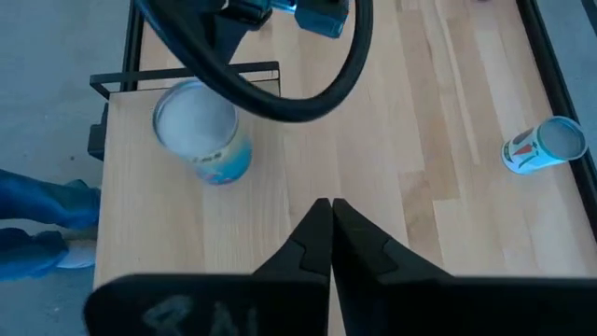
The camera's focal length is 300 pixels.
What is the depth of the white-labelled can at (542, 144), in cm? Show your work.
Physical size ≈ 5.8 cm
Edges: (536, 127), (549, 165)
Size in the image = √((549 - 536)² + (165 - 127)²) = 40 px
Distance from the camera = focal length · physical size / size in the image = 300 · 5.8 / 40 = 43.5 cm
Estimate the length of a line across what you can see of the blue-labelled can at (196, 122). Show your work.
Physical size ≈ 10.5 cm
Edges: (164, 95), (247, 167)
Size in the image = √((247 - 164)² + (167 - 95)²) = 110 px
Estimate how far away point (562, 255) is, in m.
0.46
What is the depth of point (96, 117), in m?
1.32
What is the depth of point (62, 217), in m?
1.01
